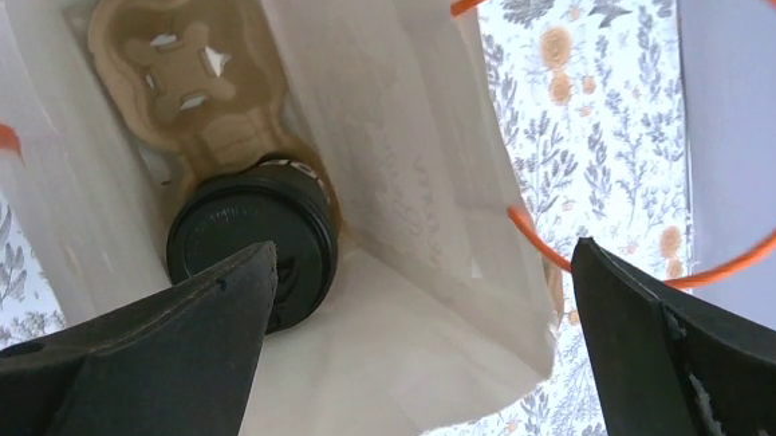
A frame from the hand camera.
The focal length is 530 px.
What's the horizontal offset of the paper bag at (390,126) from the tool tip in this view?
My estimate is 1.9 centimeters left.
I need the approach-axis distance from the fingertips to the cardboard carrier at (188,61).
Close to 19.9 centimeters.
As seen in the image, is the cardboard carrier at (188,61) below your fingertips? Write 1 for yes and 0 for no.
0.
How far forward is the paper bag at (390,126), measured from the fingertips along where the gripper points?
Something like 11.2 centimeters.
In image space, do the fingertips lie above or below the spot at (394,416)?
In the picture, the fingertips are above the spot at (394,416).
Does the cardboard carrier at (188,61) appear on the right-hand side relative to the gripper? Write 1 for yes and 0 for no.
0
